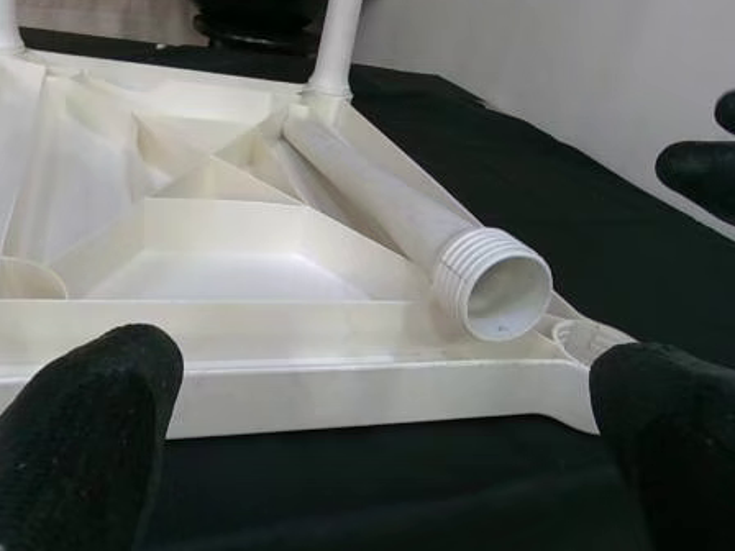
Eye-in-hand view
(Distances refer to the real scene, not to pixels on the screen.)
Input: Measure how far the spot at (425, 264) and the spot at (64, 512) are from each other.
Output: about 27.8 centimeters
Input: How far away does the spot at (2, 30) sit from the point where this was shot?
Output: about 56.1 centimeters
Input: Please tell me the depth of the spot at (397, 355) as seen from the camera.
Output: about 33.7 centimeters
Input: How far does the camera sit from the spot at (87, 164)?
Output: about 46.4 centimeters
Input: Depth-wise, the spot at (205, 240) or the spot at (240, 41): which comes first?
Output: the spot at (205, 240)
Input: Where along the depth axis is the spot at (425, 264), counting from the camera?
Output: about 33.2 centimeters
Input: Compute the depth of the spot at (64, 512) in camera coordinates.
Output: about 6.2 centimeters
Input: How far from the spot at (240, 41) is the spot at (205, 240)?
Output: about 85.5 centimeters
